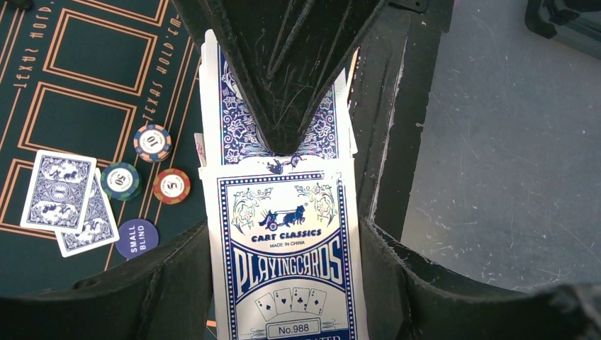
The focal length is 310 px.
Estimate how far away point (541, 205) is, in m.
0.450
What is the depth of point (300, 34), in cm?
10.1
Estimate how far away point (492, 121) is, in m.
0.444
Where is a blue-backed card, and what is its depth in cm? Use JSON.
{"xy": [63, 170], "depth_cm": 34.4}
